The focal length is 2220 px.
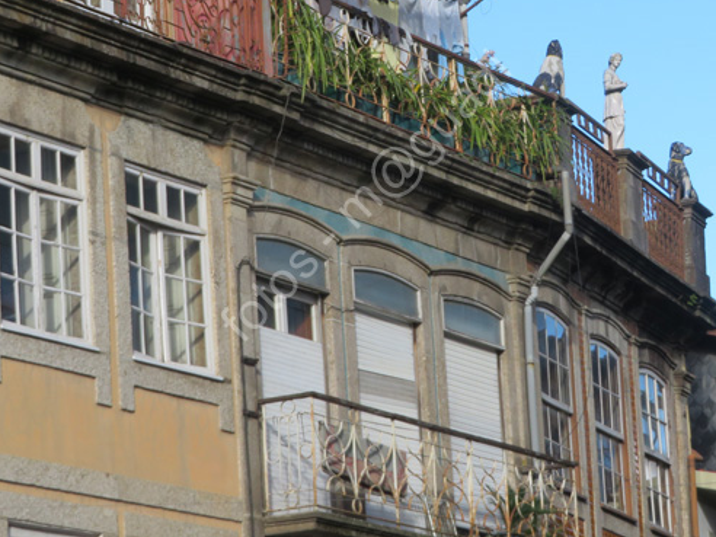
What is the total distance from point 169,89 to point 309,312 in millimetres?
2744

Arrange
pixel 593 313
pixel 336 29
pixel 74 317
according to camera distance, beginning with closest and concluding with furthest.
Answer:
pixel 74 317 < pixel 336 29 < pixel 593 313

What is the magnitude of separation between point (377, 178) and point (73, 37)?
440 cm

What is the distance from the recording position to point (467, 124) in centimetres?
2176

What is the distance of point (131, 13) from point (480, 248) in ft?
18.2

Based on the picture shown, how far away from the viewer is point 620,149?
25.2 meters

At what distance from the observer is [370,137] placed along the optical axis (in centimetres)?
2007

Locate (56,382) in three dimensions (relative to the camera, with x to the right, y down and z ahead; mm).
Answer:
(-2229, 837, 16428)

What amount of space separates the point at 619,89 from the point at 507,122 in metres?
3.87

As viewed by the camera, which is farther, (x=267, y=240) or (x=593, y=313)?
(x=593, y=313)

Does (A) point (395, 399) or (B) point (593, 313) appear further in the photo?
(B) point (593, 313)

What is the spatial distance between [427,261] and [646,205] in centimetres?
550

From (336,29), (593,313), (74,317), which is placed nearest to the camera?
(74,317)

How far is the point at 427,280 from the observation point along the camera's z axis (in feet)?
69.5

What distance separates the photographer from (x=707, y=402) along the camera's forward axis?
28.0m

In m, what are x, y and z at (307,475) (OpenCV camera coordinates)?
(-0.42, 1.72, 18.53)

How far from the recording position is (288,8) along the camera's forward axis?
19.5m

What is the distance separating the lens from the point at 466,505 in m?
20.6

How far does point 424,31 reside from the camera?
2329 centimetres

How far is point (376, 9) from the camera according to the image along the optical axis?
22.1m

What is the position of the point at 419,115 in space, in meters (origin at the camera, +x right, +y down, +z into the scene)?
(0.59, -1.46, 21.17)

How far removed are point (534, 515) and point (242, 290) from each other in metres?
4.01
